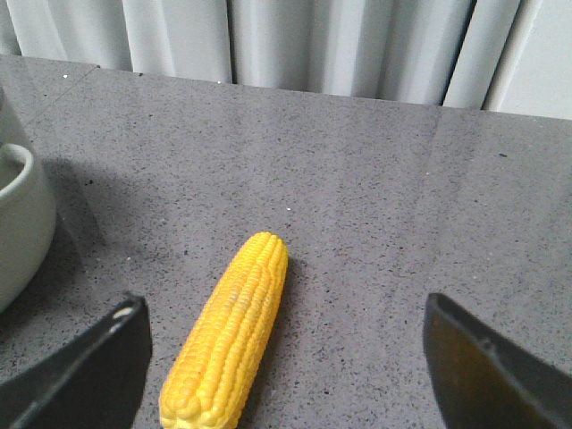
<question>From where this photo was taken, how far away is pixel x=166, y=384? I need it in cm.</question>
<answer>24.9cm.</answer>
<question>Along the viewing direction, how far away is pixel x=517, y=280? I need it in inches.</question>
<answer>About 14.6in from the camera.</answer>
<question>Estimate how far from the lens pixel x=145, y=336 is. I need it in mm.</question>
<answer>I'd estimate 95mm.</answer>
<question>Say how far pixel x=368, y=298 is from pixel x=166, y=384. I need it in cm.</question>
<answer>Somewhere around 17.0cm.</answer>
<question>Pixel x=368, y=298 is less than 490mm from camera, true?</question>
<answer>yep</answer>
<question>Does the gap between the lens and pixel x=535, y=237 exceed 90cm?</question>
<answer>nope</answer>
